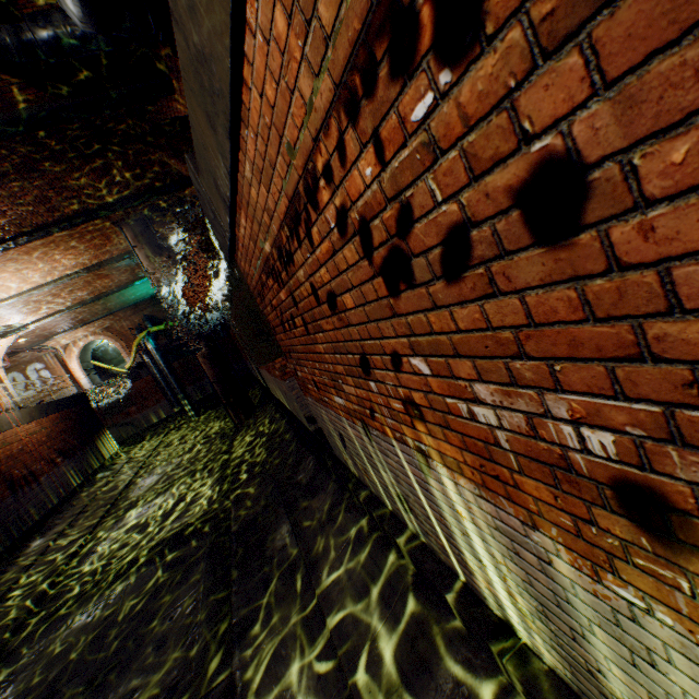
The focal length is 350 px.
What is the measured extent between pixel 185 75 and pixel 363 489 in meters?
4.51

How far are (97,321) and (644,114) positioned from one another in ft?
110

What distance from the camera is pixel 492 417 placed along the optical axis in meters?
1.29

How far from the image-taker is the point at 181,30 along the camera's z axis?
1975mm

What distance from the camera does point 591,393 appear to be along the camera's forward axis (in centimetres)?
86

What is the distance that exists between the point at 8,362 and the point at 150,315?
34.8ft

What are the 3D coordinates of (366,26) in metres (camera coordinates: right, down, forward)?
(0.04, -0.84, 0.91)

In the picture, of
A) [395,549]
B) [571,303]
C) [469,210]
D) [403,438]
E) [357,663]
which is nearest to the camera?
[571,303]

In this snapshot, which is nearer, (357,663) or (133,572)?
(357,663)

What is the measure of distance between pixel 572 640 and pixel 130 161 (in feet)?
46.3

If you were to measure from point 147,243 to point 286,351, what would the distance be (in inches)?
506

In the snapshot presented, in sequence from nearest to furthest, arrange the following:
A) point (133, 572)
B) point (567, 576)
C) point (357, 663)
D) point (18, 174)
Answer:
point (567, 576) → point (357, 663) → point (133, 572) → point (18, 174)

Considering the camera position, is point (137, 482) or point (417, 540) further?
point (137, 482)

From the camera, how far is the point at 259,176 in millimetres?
2266

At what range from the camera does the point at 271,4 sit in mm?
1228

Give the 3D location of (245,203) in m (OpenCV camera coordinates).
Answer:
(-0.88, -1.23, 2.95)

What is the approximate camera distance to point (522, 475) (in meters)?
1.30

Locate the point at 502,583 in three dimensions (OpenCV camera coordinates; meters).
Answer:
(0.90, 1.37, 2.04)

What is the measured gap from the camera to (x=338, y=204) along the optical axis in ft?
4.99

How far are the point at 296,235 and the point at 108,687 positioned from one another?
23.1 ft

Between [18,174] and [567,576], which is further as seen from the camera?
[18,174]

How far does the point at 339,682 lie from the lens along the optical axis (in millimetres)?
3121

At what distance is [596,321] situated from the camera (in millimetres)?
757
